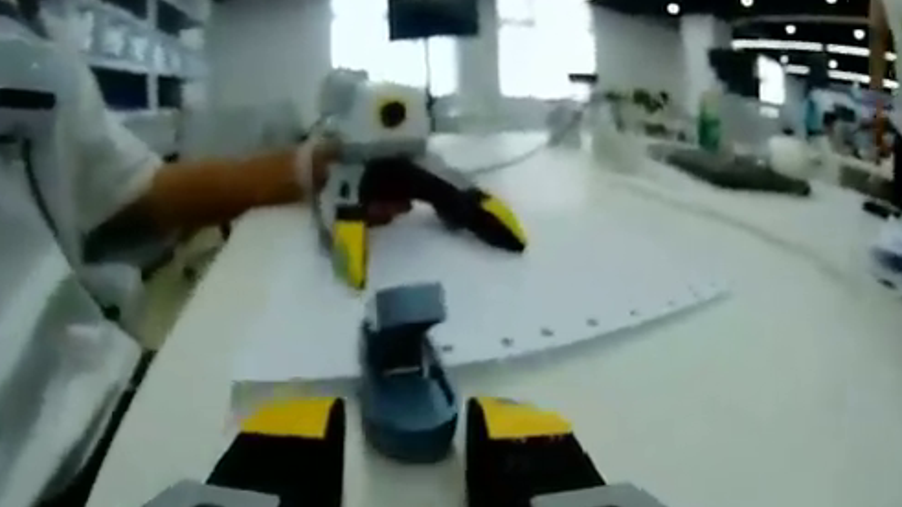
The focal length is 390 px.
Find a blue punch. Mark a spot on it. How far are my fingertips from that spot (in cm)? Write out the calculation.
Where the fingertips would meet: pixel (430, 382), depth ≈ 12.8 cm
Blue punch: pixel (406, 395), depth ≈ 11.0 cm
Ahead = object depth − fingertip depth = 11.0 − 12.8 = -1.8 cm
Right of the fingertips ≈ -0.9 cm
Down from the fingertips ≈ -0.3 cm
Straight-line distance = √(ahead² + right² + down²) = √((-1.8)² + (-0.9)² + (-0.3)²) = 2.0 cm
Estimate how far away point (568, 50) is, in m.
4.464
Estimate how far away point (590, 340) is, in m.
0.161
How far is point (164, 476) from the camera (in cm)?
9.3
